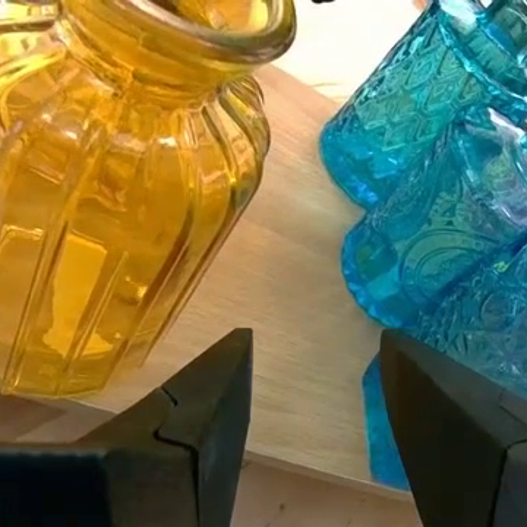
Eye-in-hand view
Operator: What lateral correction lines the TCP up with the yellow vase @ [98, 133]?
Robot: Left 3.9 cm.
